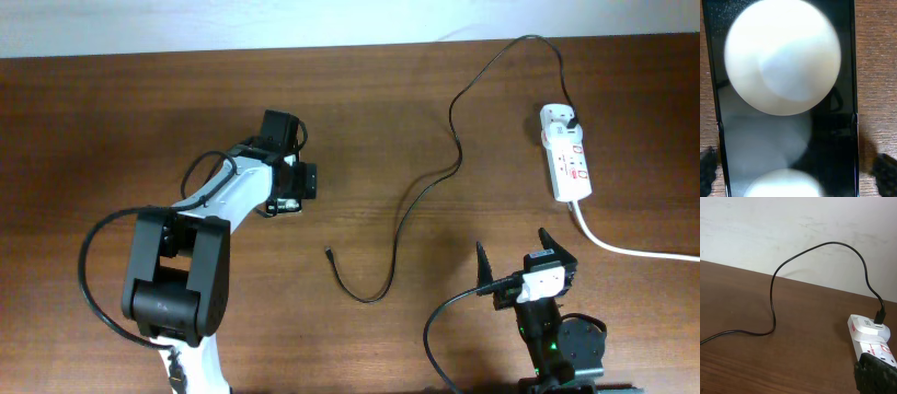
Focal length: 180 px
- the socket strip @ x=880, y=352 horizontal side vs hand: right
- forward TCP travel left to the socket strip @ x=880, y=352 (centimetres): 18.4
